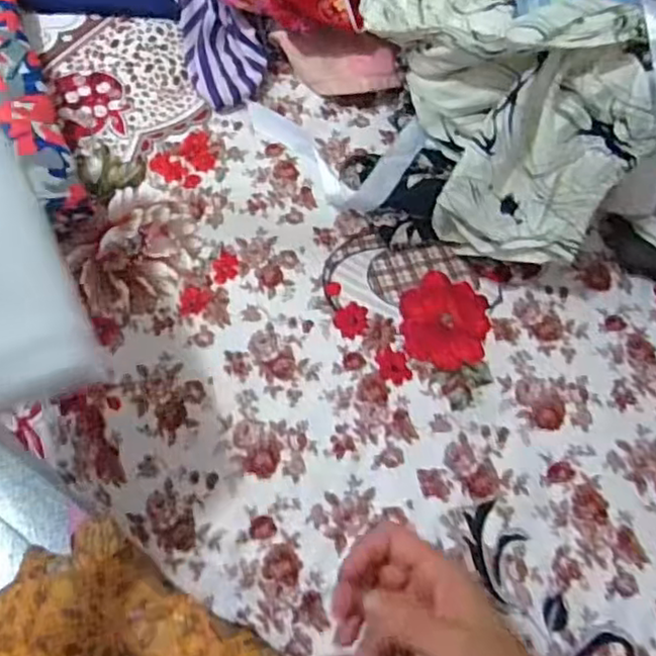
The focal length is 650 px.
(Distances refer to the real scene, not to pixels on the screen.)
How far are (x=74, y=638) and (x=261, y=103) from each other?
1.599ft

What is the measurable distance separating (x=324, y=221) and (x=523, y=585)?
12.31 inches

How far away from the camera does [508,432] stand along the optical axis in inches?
21.73

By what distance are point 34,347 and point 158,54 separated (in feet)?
1.42

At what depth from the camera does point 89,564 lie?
520mm

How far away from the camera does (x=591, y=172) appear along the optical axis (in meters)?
0.56

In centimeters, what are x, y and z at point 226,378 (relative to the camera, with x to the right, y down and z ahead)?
(-8.3, 3.7, 52.6)

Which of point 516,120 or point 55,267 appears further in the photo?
point 516,120

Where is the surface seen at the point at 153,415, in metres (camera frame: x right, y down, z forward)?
(-0.134, 0.064, 0.499)

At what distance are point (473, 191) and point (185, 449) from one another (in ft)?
1.03

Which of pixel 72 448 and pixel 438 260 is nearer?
pixel 72 448

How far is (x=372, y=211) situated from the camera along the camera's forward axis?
598 millimetres

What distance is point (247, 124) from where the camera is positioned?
2.064 feet

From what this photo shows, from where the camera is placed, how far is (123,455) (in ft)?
1.60

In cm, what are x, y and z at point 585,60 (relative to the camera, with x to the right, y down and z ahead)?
(20.4, -21.6, 52.2)

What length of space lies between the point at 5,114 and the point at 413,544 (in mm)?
470

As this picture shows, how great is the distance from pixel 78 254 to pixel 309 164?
0.768 ft

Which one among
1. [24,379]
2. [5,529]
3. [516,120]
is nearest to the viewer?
[24,379]

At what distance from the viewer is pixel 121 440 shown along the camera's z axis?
0.49 meters

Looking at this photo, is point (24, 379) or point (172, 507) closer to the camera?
point (24, 379)

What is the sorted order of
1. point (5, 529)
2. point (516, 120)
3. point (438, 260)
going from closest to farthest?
point (516, 120), point (438, 260), point (5, 529)

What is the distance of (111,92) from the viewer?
614 millimetres

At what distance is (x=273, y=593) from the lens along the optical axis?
482 millimetres
